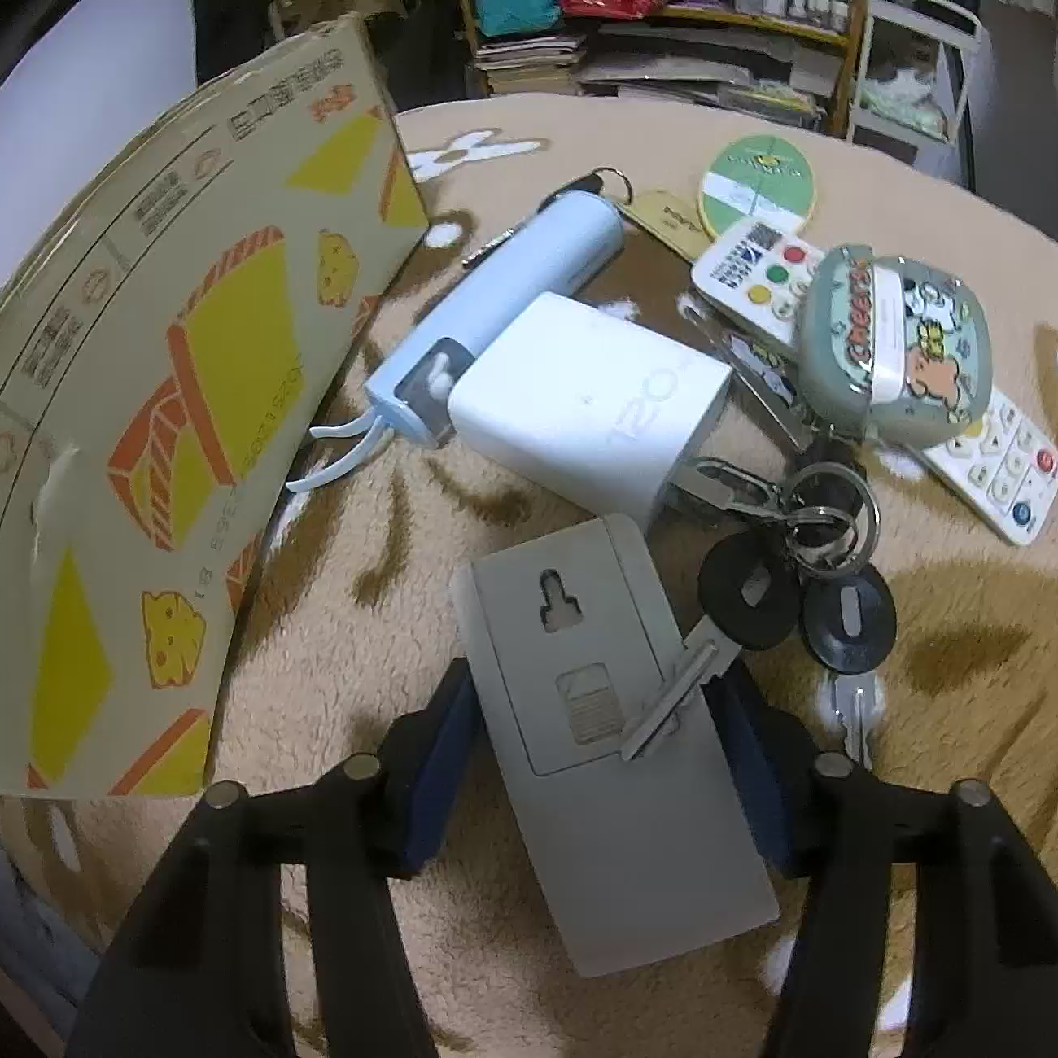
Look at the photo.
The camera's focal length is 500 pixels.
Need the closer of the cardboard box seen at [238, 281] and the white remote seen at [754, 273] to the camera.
The cardboard box
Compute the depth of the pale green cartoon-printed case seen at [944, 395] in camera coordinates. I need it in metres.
0.102 metres
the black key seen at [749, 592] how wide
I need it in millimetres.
29 millimetres
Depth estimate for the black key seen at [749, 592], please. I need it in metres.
0.116 metres
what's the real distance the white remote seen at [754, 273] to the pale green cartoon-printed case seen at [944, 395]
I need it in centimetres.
7.5 centimetres
